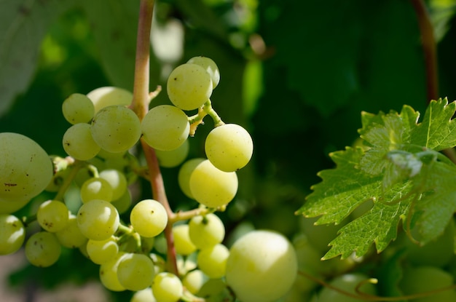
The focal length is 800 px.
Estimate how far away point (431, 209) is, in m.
0.228
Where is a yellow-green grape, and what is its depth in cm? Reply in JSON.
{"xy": [116, 128], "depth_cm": 24.4}
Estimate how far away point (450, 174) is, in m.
0.233
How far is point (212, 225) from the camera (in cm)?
29.5
